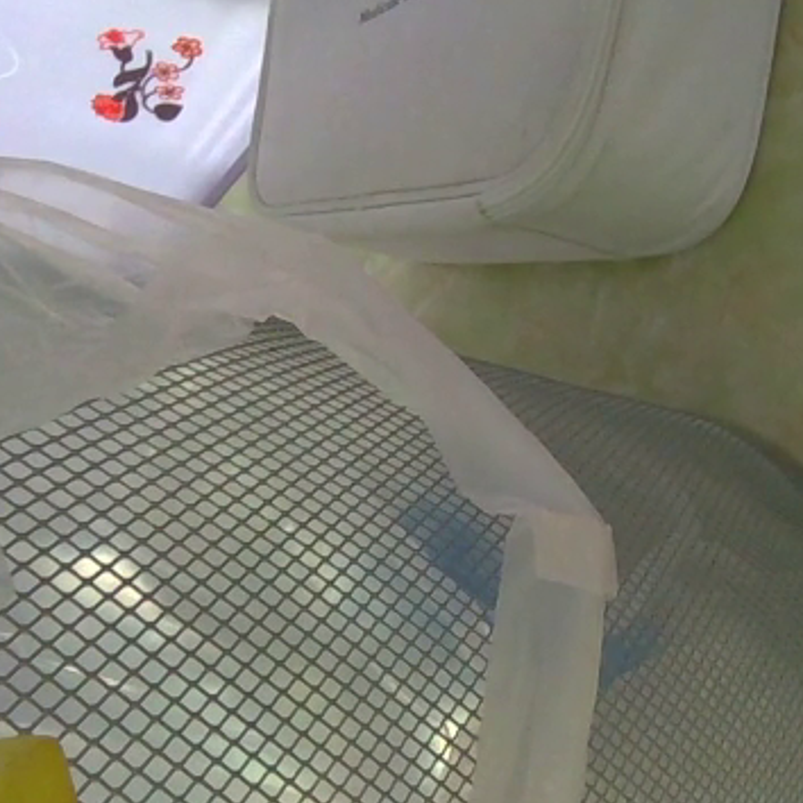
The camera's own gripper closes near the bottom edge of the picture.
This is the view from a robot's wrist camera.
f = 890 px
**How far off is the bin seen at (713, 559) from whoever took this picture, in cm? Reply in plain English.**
In camera coordinates, the bin seen at (713, 559) has a depth of 22.8 cm.

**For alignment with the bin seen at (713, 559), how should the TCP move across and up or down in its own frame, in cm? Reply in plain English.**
In the tool frame, pointing the fingers straight at the bin seen at (713, 559) calls for a shift of 6.7 cm right and 5.5 cm down.

